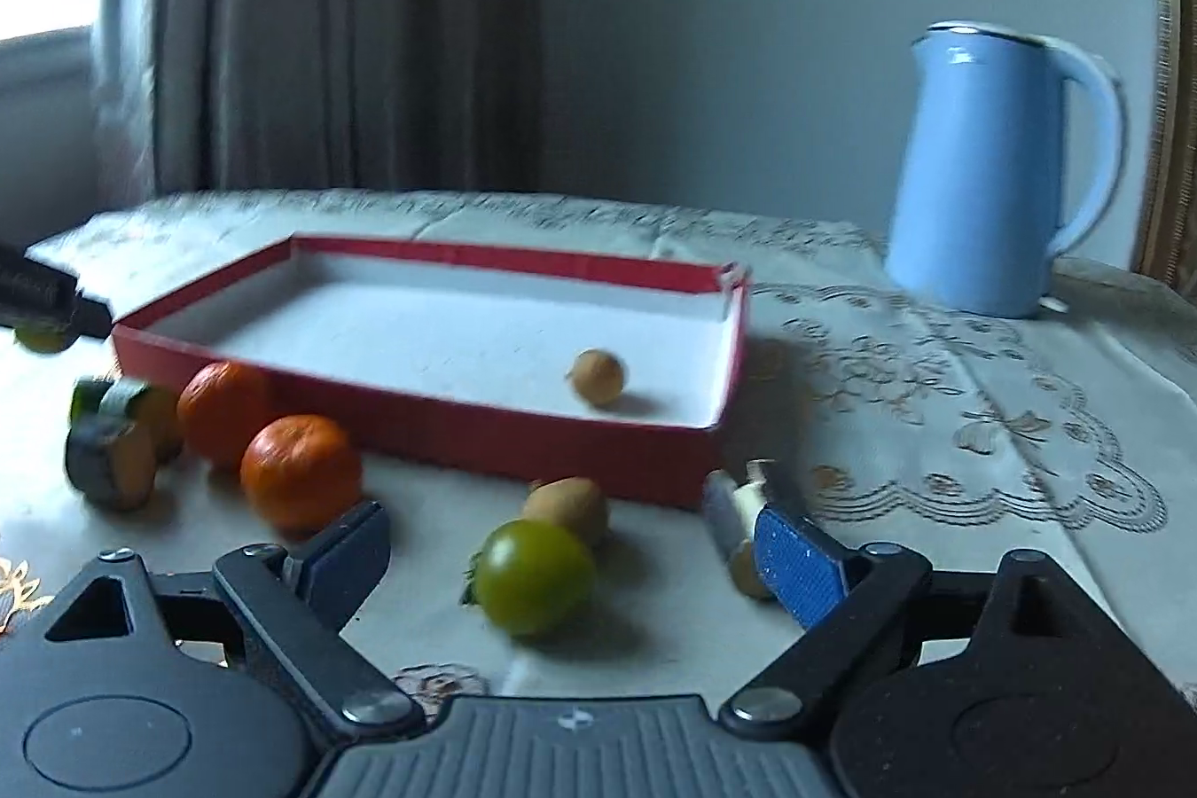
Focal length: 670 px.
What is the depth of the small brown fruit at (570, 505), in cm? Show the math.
Real span ≈ 2.7 cm
Opposite edges: (533, 488), (608, 522)
Span in pixels = √((608 − 533)² + (522 − 488)²) = 82 px
Depth = focal length × real span / span in pixels = 670 × 2.7 / 82 = 22.1 cm
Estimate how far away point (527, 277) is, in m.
0.418
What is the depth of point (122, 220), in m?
0.659
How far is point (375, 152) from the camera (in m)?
1.093
